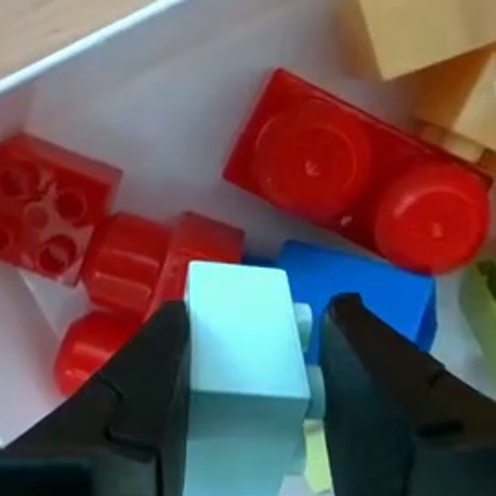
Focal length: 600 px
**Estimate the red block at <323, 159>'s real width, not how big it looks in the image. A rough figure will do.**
Around 3cm across.

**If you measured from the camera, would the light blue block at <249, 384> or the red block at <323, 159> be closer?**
Looks like the light blue block.

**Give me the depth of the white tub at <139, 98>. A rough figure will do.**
About 17cm.

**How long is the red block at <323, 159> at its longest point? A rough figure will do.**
6cm.

